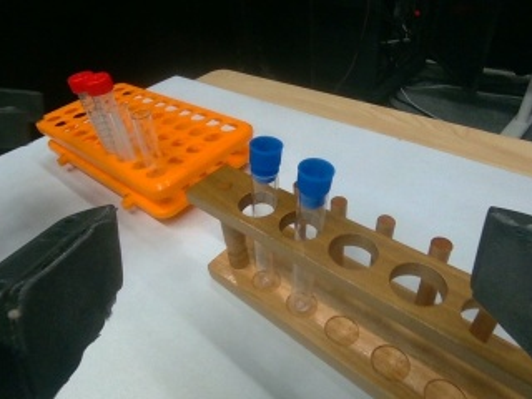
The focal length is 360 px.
The blue cap located at (265, 145) has a width of 0.014 m.
